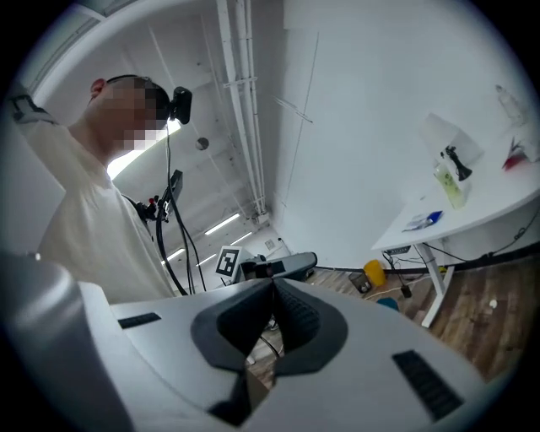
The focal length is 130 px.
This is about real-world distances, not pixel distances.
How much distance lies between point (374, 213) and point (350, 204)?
310mm

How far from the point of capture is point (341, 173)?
1.26 m

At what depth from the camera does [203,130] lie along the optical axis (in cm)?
211.5

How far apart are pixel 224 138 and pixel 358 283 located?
3643mm

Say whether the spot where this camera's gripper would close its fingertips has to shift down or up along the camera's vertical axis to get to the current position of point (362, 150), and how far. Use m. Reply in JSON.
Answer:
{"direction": "up", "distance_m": 0.620}

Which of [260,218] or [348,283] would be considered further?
[260,218]

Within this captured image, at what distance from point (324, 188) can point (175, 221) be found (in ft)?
13.48

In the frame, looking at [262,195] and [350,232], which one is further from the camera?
[262,195]

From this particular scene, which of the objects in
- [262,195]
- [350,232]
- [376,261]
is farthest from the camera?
[262,195]

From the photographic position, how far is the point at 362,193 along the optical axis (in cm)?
114.1

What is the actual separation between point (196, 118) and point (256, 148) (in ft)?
4.46

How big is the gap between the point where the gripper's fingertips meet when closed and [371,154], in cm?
122.3

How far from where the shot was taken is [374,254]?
53.99 inches

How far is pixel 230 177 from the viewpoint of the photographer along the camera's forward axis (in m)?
3.54

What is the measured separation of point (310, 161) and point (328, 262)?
2.45 meters

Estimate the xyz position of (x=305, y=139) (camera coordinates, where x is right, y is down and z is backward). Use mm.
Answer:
(406, -962, -1416)

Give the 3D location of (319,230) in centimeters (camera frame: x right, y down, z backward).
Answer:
(93.2, 27.0, -248.0)

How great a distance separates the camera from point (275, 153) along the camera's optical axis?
2278 mm

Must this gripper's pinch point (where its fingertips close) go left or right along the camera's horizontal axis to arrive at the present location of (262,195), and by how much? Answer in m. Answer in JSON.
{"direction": "left", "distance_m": 0.290}

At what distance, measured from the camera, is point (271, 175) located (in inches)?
120.75

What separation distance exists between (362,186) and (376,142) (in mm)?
469

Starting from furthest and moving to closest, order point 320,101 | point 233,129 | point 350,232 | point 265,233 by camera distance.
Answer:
1. point 265,233
2. point 233,129
3. point 350,232
4. point 320,101

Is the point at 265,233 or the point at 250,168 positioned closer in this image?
the point at 250,168

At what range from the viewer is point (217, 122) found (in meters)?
2.15

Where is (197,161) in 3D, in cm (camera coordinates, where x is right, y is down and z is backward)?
(-172.8, -128.6, -256.5)

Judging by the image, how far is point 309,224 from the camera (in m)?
2.75

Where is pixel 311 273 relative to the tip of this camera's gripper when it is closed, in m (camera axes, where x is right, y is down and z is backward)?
(1.220, 1.716, -3.625)
